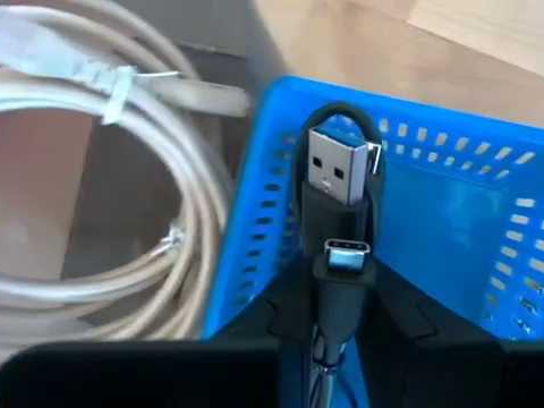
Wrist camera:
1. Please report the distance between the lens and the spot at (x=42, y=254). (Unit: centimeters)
25.2 centimeters, roughly.
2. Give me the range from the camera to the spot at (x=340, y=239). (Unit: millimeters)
It's roughly 98 millimeters from the lens.
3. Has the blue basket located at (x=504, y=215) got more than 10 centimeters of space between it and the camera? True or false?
True
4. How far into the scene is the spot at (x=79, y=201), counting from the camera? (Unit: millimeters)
Around 240 millimeters.
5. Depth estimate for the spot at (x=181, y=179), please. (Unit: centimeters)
Somewhere near 15.6 centimeters.
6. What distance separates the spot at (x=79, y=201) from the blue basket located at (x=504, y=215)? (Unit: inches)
approx 9.4 inches
